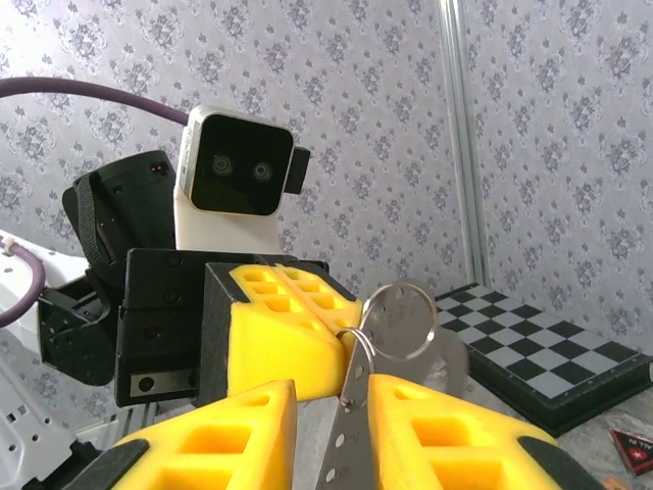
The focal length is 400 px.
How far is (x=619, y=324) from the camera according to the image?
630 mm

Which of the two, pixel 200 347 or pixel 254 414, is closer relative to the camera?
pixel 254 414

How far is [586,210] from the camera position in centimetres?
63.5

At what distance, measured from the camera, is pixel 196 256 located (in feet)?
0.54

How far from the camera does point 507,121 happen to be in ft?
2.42

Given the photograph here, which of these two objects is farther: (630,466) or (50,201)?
(50,201)

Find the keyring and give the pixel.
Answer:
(402, 320)

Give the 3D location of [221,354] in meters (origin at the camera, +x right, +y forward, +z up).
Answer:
(-0.035, 0.130, -0.036)

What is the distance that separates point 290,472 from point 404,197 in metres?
0.79

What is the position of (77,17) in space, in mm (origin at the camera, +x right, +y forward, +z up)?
(-382, 601, 347)

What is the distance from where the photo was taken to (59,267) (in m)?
0.30

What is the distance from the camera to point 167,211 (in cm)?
23.4

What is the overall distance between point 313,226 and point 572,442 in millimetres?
524

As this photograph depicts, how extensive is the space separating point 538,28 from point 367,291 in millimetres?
556

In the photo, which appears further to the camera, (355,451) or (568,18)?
(568,18)

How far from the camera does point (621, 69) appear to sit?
53.1 cm

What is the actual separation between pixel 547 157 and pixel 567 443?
1.467ft

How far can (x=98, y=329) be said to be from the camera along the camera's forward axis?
247 mm
